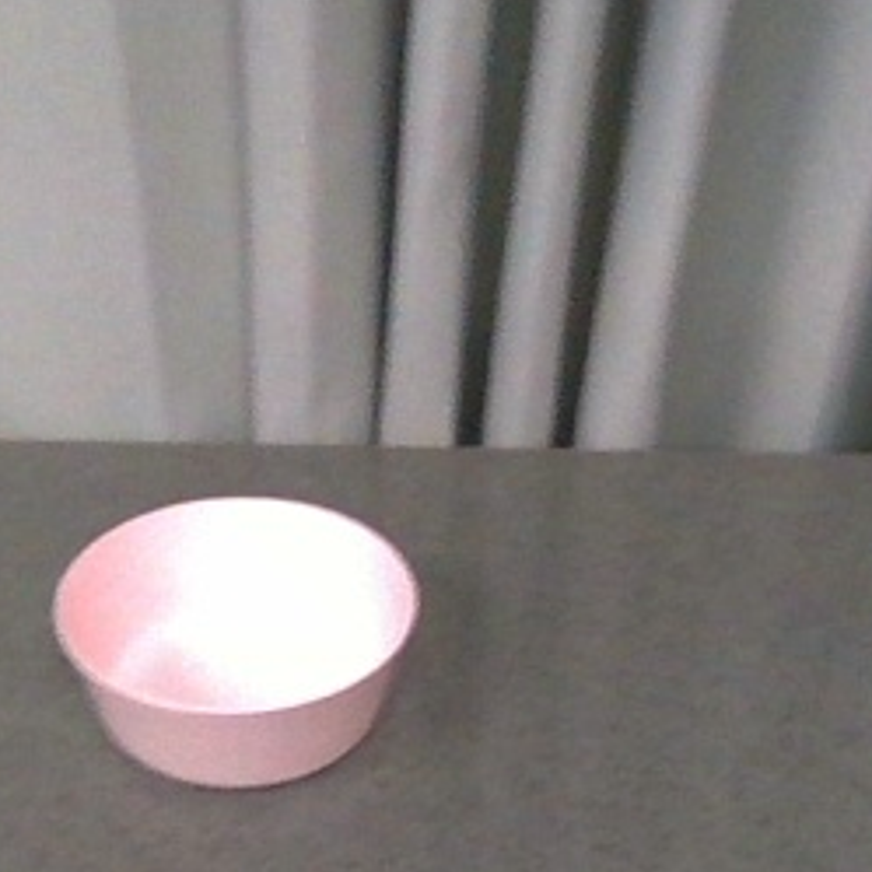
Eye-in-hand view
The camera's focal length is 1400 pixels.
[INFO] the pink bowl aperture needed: 4.5in.
